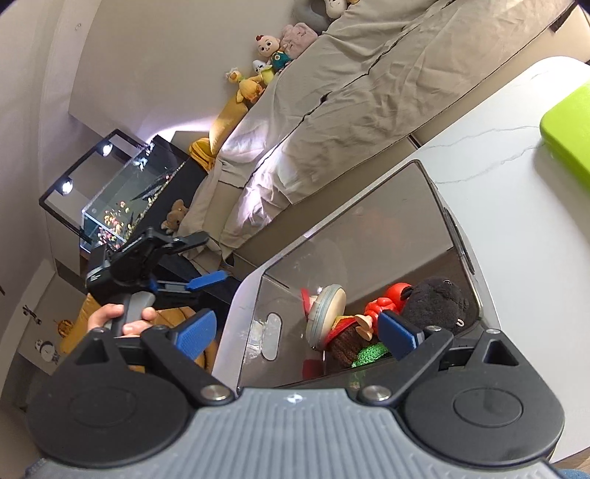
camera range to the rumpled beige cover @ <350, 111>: 88.7 centimetres
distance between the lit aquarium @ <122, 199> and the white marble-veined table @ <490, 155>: 183.2 centimetres
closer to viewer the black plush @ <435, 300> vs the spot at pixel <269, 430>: the spot at pixel <269, 430>
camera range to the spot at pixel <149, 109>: 166.2 centimetres
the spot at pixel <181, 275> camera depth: 146.1 centimetres
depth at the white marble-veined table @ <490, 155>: 33.4 centimetres
